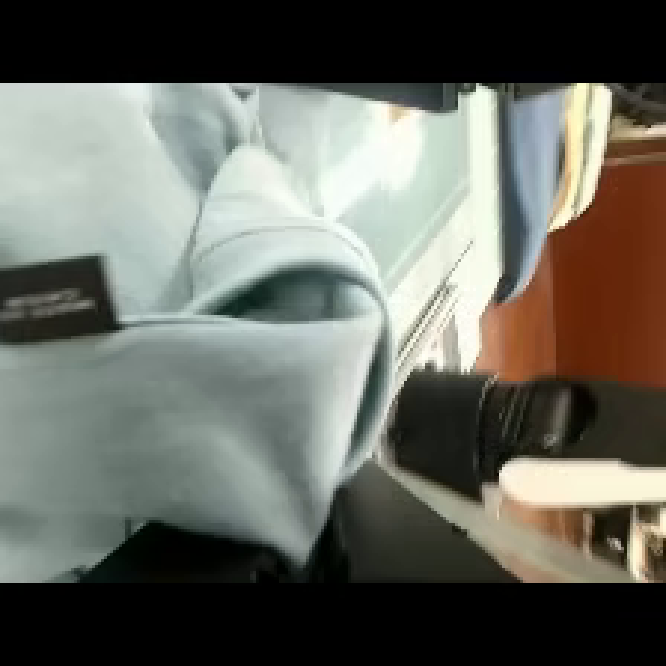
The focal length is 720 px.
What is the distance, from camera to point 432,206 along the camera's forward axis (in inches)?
27.49

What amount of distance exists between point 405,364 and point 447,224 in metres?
0.175

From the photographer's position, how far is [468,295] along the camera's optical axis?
81.1 centimetres

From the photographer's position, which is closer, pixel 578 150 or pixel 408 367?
pixel 408 367

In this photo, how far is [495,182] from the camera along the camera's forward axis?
2.841 ft

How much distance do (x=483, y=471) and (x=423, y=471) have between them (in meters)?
0.056

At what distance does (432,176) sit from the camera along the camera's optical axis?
689mm

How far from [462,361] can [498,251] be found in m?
0.185

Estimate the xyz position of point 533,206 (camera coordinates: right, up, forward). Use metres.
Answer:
(0.290, 0.179, 0.927)

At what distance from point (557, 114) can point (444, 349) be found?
1.504 ft

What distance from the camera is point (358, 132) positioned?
0.540 m

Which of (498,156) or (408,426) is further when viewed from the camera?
(498,156)

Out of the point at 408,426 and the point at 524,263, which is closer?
the point at 408,426

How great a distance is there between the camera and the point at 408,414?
24.46 inches

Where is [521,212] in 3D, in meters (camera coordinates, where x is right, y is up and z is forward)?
(0.268, 0.168, 0.906)

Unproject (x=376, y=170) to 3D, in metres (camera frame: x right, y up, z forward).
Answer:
(0.053, 0.140, 0.577)

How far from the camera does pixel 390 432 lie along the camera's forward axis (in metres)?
0.619

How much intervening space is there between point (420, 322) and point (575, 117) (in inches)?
20.21

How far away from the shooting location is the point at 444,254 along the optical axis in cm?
73.8

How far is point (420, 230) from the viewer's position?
0.679 meters

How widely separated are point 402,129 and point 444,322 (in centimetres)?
21.2
